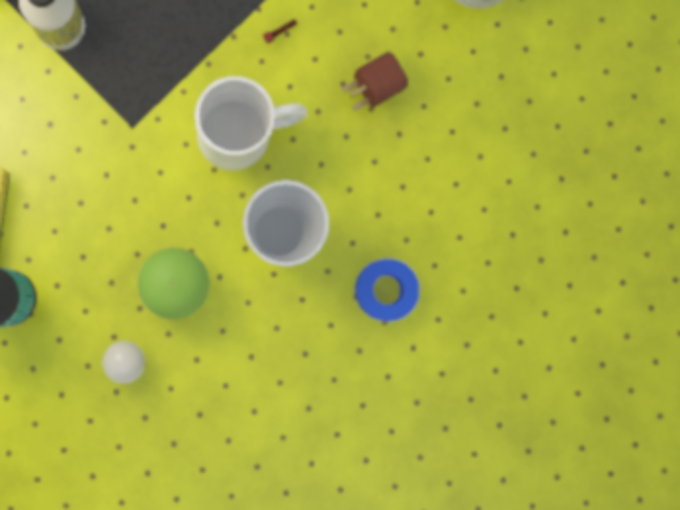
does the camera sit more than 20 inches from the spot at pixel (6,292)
yep
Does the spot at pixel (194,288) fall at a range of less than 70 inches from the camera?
yep
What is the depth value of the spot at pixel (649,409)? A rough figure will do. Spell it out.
thirty-eight inches
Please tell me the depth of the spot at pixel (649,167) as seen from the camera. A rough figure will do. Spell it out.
thirty-eight inches
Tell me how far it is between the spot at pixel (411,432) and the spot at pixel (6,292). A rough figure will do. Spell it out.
seventeen inches
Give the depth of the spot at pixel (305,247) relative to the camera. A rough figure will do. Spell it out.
thirty-four inches
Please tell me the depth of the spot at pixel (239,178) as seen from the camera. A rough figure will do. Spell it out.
thirty-six inches
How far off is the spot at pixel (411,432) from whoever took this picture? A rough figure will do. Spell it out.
thirty-six inches
